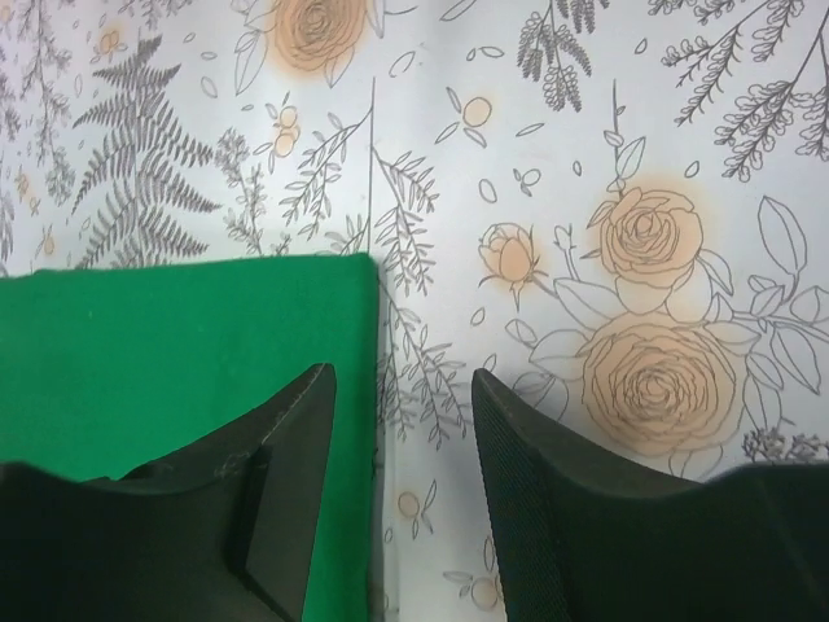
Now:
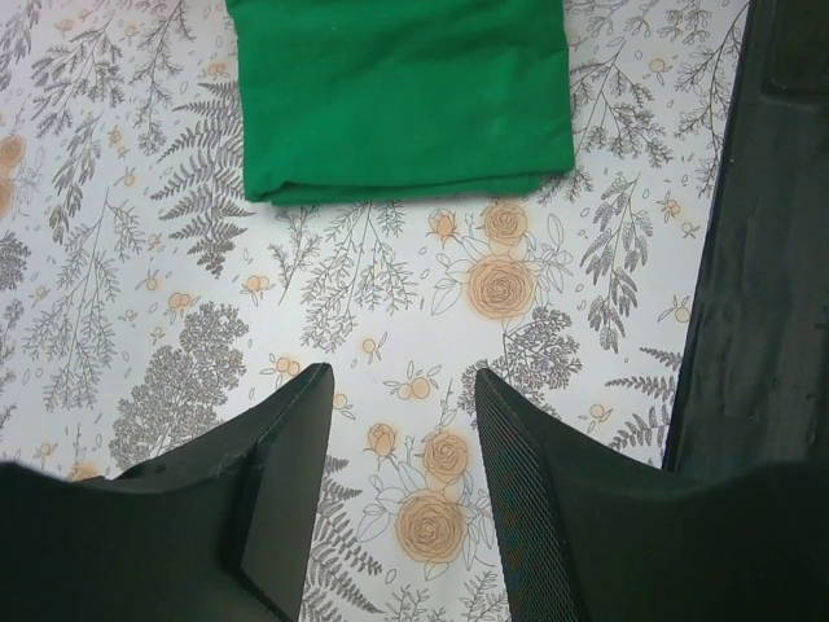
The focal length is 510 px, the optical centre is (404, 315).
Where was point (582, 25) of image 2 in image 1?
out of view
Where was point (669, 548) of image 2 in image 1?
on the gripper
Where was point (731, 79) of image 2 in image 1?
out of view
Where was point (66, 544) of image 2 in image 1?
on the gripper
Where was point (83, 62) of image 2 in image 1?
out of view
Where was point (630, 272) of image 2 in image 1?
out of view
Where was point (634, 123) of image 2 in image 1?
out of view
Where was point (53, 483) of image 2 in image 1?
on the gripper
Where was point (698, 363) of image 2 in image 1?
out of view
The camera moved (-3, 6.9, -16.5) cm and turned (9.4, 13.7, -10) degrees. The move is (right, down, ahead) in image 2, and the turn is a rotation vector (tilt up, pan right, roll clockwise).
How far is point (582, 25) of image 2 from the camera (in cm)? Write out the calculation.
Match in image 1: out of view, so can't triangulate
Depth ≈ 33.2 cm
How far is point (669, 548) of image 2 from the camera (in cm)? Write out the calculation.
Match in image 1: it moves with the camera, so can't triangulate
Depth ≈ 4.5 cm
